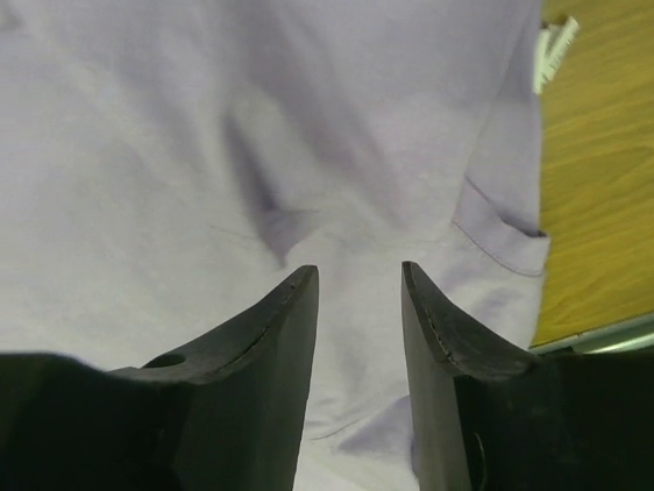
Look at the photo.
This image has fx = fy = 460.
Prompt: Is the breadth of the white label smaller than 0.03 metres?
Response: Yes

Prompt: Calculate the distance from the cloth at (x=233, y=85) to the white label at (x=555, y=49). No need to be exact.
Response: A string stretched from the cloth to the white label would measure 0.14 metres.

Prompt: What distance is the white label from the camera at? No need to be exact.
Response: The estimated depth of the white label from the camera is 0.20 metres.

